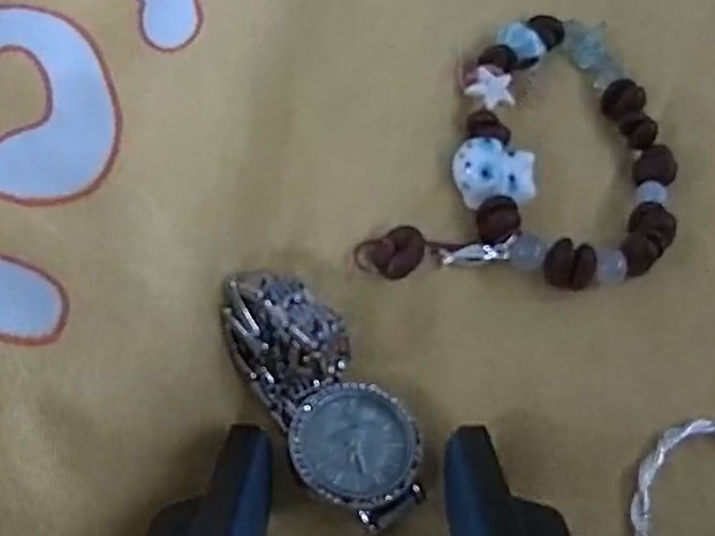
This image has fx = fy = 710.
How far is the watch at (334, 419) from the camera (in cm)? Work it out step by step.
Actual size ≈ 4.9 cm
Edges: (230, 276), (404, 514)
Size in the image = √((404 - 230)² + (514 - 276)²) = 295 px
Distance from the camera = focal length × actual size / size in the image = 710 × 4.9 / 295 = 11.8 cm
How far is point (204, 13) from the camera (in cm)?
14.3
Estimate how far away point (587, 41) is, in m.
0.167
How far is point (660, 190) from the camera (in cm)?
14.9
